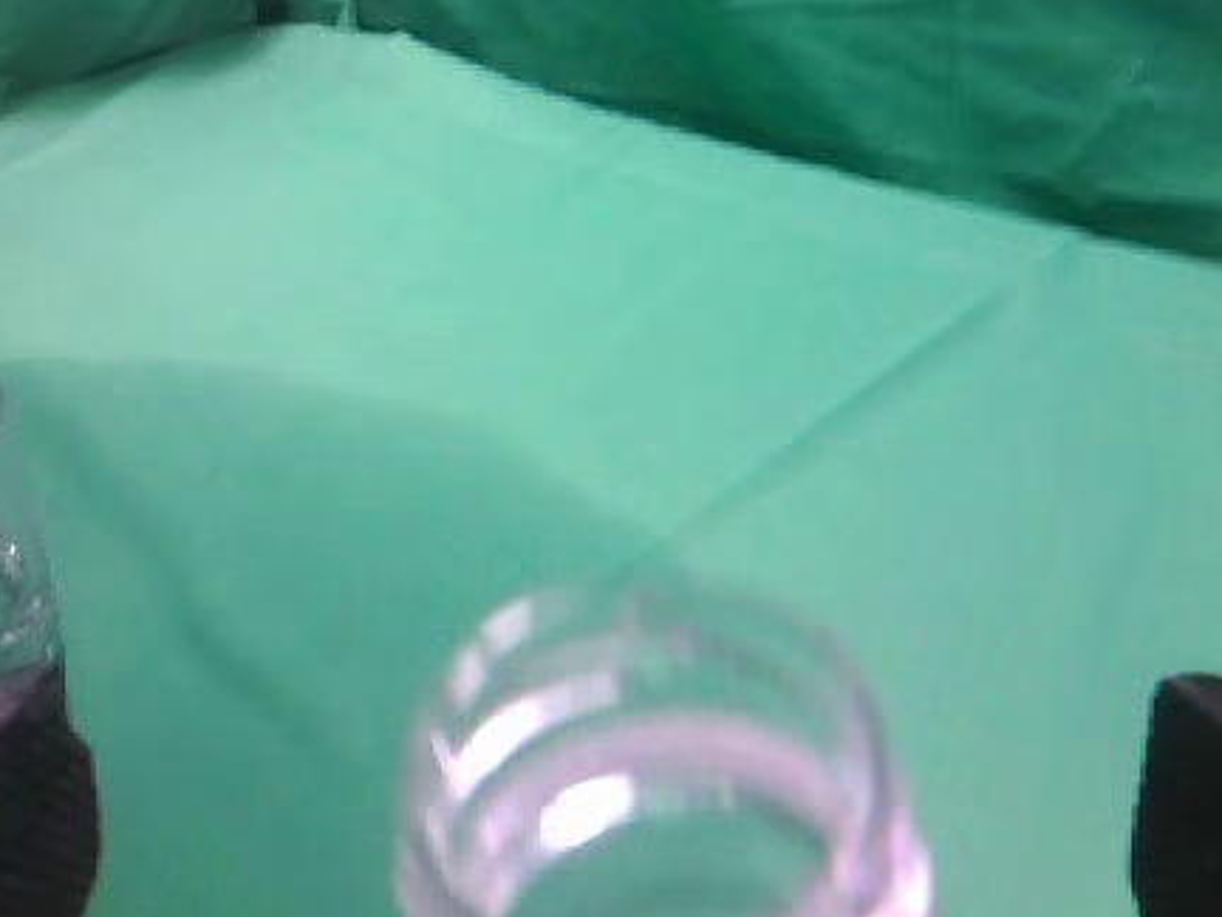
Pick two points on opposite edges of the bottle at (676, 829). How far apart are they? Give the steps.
Real size ≈ 12.0 cm
Opposite edges: (400, 829), (917, 829)
Size in pixels = 917 − 400 = 517 px
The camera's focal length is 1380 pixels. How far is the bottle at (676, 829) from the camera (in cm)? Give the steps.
Distance = focal length × real size ÷ size in pixels = 1380 × 12.0 ÷ 517 = 32.0 cm
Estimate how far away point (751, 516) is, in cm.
43.1
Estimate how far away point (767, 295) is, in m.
0.563
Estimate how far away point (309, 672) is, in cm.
39.4
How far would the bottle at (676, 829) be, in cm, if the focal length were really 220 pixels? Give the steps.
Distance = focal length × real size ÷ size in pixels = 220 × 12.0 ÷ 517 = 5.1 cm
